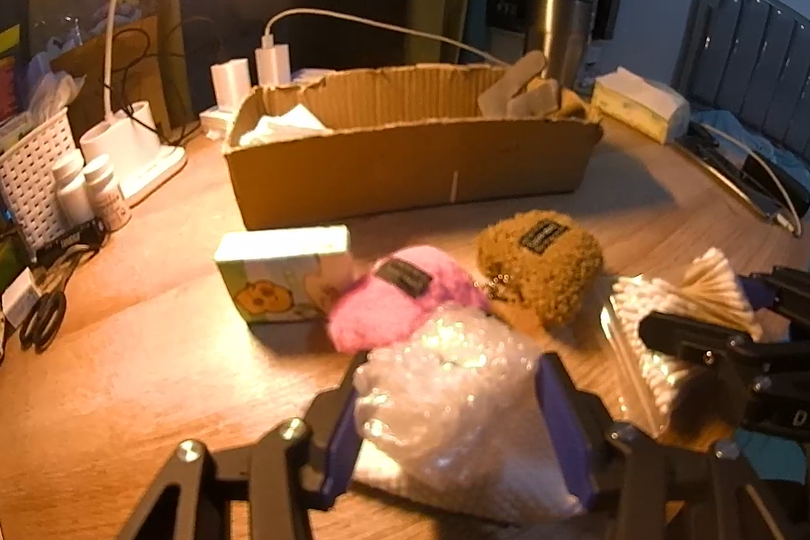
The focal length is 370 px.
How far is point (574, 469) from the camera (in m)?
0.073
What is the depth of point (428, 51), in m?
0.895
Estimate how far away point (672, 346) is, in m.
0.135
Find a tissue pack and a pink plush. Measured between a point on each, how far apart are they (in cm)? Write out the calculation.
Tissue pack: at (281, 276), depth: about 15.0 cm
Pink plush: at (373, 313), depth: about 14.7 cm
Offset across the image: about 4.7 cm
Depth offset = 15.0 - 14.7 = 0.3 cm
Total distance = sqrt(offset across the image^2 + depth offset^2) = sqrt(4.7^2 + 0.3^2) = 4.7 cm
